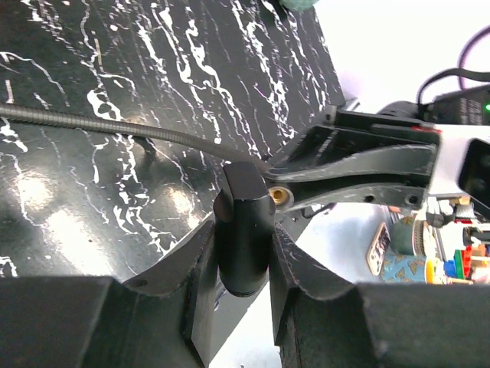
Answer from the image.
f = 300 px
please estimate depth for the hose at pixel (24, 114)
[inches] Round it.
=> 11
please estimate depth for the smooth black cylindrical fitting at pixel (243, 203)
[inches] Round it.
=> 4
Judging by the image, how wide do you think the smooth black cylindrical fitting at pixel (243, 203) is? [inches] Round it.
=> 1
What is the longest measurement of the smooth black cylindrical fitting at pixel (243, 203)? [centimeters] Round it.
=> 6
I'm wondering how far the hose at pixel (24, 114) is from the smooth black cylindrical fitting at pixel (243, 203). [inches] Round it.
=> 11
